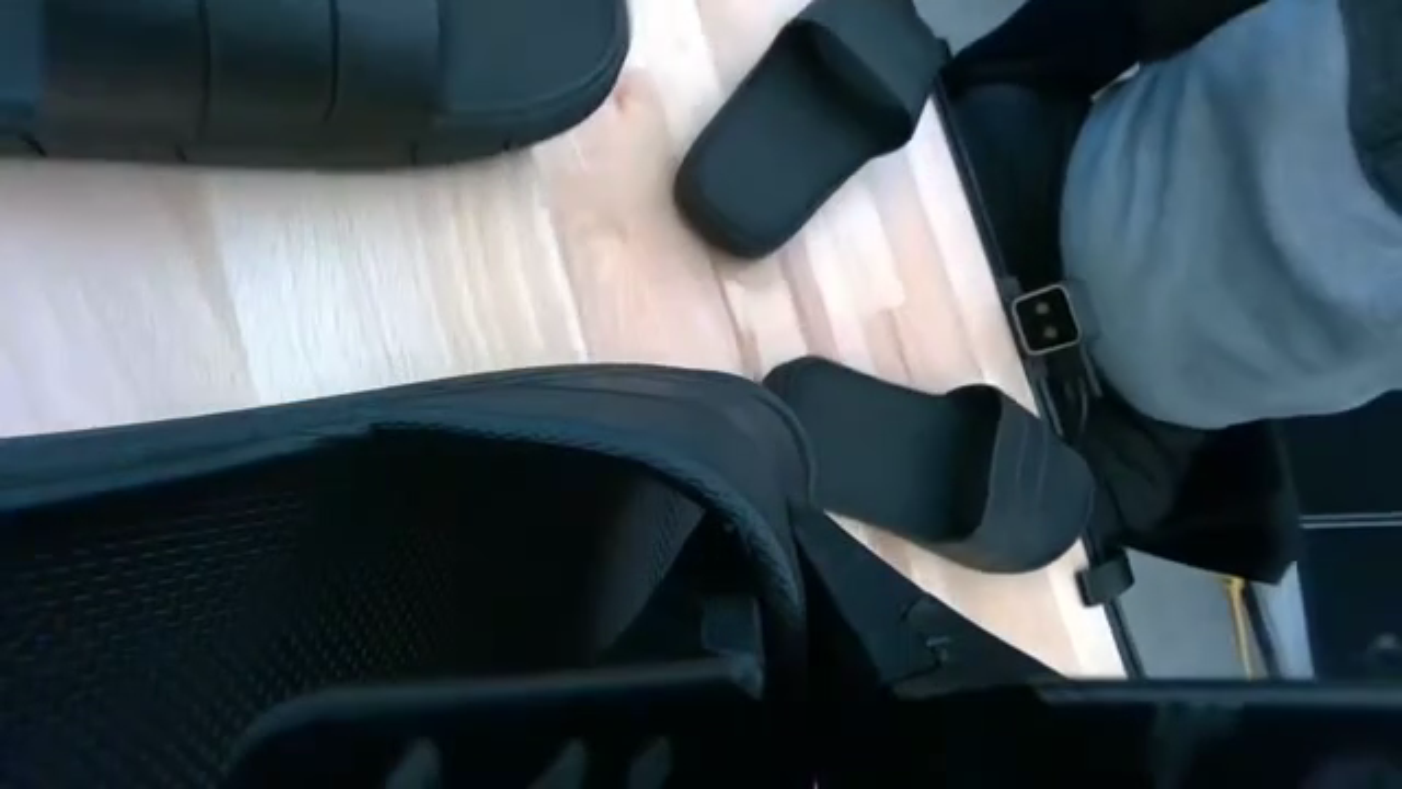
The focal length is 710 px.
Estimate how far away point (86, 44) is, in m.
0.136
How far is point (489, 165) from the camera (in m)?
0.216
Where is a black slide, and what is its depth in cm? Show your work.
Position in the image: (824, 106)
Edge pixels: (758, 61), (852, 175)
Size in pixels = sqrt((852 - 758)**2 + (175 - 61)**2) = 148 px
Physical size ~ 8.8 cm
Distance = focal length * physical size / size in pixels = 710 * 8.8 / 148 = 42.2 cm
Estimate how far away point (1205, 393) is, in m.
0.717
